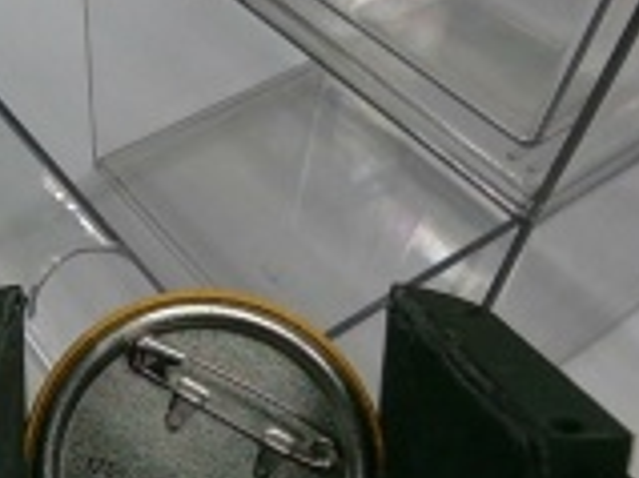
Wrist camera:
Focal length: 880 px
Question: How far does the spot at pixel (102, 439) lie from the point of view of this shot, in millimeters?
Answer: The camera is 91 mm from the spot at pixel (102, 439).

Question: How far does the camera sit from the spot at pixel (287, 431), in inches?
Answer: Looks like 3.7 in.

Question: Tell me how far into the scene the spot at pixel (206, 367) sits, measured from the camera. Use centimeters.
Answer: It's about 9.7 cm away.

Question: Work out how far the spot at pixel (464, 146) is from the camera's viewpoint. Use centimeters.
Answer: Estimated at 16.9 cm.

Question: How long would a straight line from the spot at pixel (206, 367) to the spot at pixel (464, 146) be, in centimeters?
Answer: About 8.7 cm, straight-line.

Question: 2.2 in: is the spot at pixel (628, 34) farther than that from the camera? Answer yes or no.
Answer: Yes

